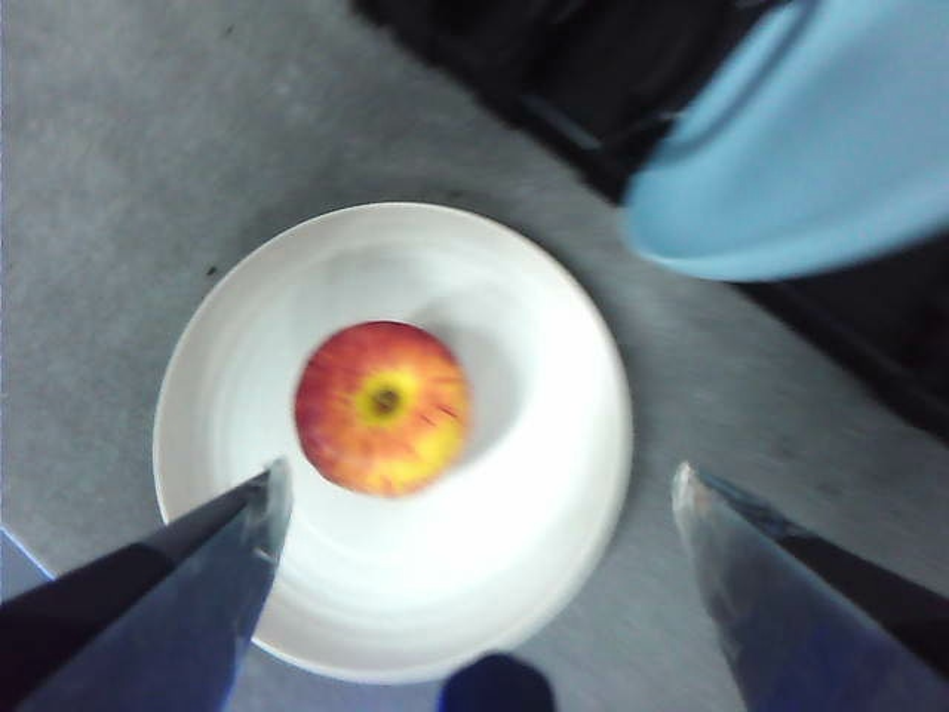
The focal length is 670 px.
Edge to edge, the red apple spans 6 cm.
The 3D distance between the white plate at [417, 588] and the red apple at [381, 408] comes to 9 cm.
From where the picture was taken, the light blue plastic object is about 20 cm away.
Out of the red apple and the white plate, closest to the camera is the red apple.
